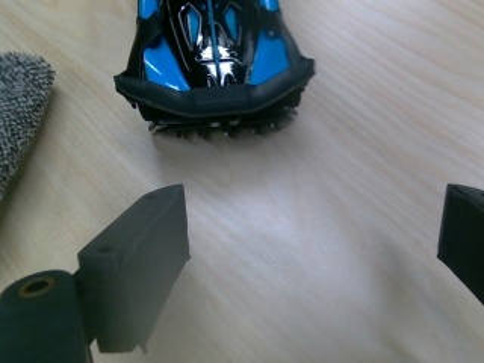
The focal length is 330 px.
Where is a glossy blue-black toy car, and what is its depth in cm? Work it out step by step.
Location: (218, 73)
Opposite edges: (127, 67), (313, 67)
Size in pixels = 313 - 127 = 186 px
Real size: about 6.7 cm
Distance from the camera = focal length * real size / size in pixels = 330 * 6.7 / 186 = 11.9 cm
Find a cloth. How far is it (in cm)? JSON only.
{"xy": [6, 77], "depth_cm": 12.6}
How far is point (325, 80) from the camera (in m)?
0.158
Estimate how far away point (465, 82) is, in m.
0.163
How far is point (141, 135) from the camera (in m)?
0.137
